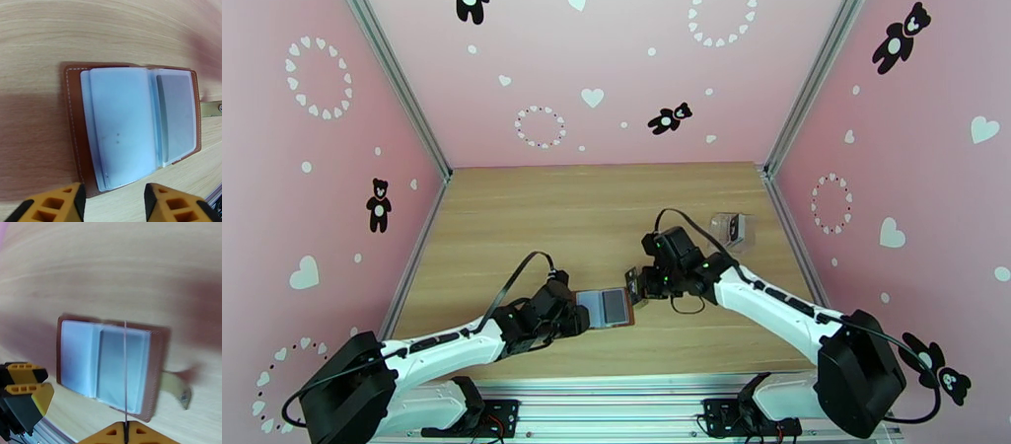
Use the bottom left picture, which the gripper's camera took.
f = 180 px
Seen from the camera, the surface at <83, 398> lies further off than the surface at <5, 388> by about 71mm.
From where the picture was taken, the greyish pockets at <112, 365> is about 194mm away.
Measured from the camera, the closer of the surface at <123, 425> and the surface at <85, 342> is the surface at <123, 425>.
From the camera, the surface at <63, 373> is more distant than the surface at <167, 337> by 76mm.
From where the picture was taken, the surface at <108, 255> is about 207mm away.
